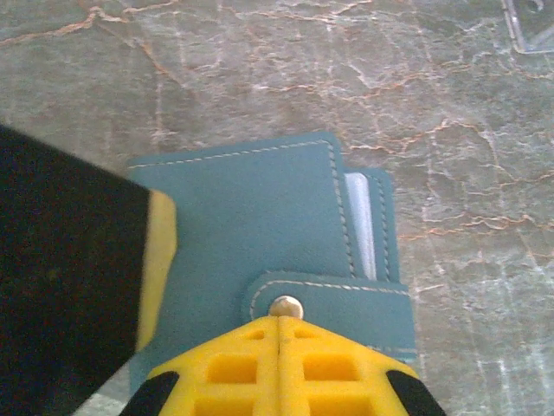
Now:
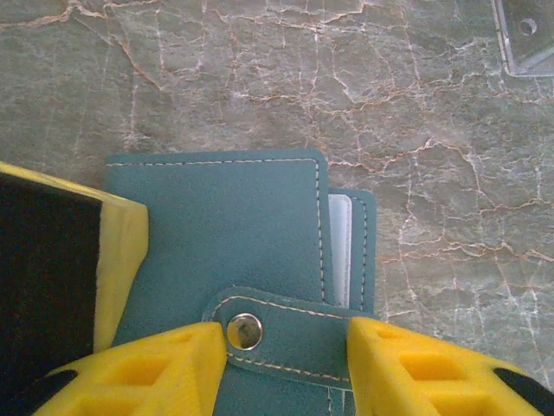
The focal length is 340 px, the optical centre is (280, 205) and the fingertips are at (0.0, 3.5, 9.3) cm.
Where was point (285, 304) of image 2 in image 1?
[320, 282]
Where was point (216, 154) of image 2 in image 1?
[234, 146]
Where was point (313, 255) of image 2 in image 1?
[338, 232]
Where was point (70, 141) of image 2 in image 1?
[101, 141]
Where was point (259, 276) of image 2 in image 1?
[288, 257]
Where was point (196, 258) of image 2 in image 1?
[227, 246]
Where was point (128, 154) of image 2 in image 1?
[153, 153]
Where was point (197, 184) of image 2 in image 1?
[220, 175]
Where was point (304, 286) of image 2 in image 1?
[332, 262]
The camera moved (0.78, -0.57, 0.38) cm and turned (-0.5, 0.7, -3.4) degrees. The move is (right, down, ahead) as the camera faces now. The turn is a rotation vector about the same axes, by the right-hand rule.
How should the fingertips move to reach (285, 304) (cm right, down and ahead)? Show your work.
Match in image 1: (320, 282)
Lens distortion: small
Without the rotation = (320, 282) rotated by (0.5, -0.7, 3.4) degrees = (311, 281)
Shift in x = 311 - 285 = 26 px
Pixels from centre = 311 - 280 = 31 px
Depth = (focal length * move right - pixels from centre * move ahead) / shift = (340 * 0.78 - 31 * 0.38) / 26 = (265.2 - 11.78) / 26 = 253.42 / 26 = 9.7 cm
Right of the camera = (x - centre x) * depth / focal length = (285 - 280) * 9.7 / 340 = 0.1 cm
Down from the camera = (y - centre y) * depth / focal length = (304 - 205) * 9.7 / 340 = 2.8 cm
From the fingertips = (right, down, depth) - fingertips = (0.1, 2.8, 9.7) - (0.0, 3.5, 9.3) = (0.1, -0.7, 0.4) cm
Is that point where the fingertips would close? maybe
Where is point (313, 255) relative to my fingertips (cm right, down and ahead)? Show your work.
Match in image 1: (338, 232)
Lens distortion: small
Without the rotation = (338, 232) rotated by (0.5, -0.7, 3.4) degrees = (332, 232)
Shift in y = 232 - 255 = -23 px
Pixels from centre = 232 - 205 = 27 px
Depth = (focal length * move down - pixels from centre * move ahead) / shift = (340 * (-0.57) - 27 * 0.38) / (-23) = (-193.8 - 10.26) / (-23) = -204.06 / (-23) = 8.9 cm
Right of the camera = (x - centre x) * depth / focal length = (313 - 280) * 8.9 / 340 = 0.9 cm
Down from the camera = (y - centre y) * depth / focal length = (255 - 205) * 8.9 / 340 = 1.3 cm
From the fingertips = (right, down, depth) - fingertips = (0.9, 1.3, 8.9) - (0.0, 3.5, 9.3) = (0.9, -2.2, -0.4) cm
Is that point where the fingertips would close? no
